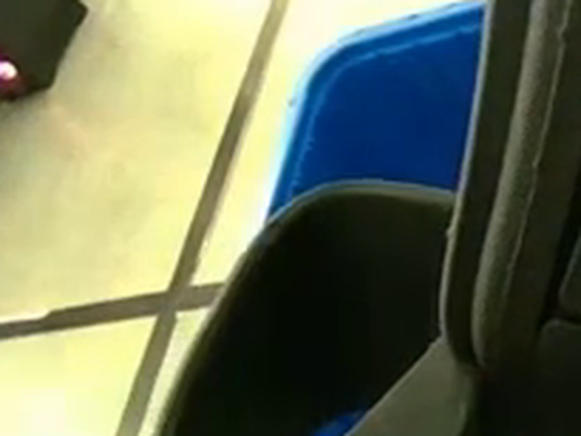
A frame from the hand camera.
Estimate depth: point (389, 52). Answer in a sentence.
The distance between the lens and point (389, 52) is 0.64 metres.

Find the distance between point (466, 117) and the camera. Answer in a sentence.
The camera is separated from point (466, 117) by 0.66 metres.

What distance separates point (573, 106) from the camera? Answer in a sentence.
From the lens, point (573, 106) is about 0.08 metres away.

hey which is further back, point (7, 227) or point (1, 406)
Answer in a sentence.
Depth comparison of point (7, 227) and point (1, 406): the farther is point (7, 227).

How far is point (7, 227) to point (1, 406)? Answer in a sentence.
A straight line from point (7, 227) to point (1, 406) would be 0.74 metres long.

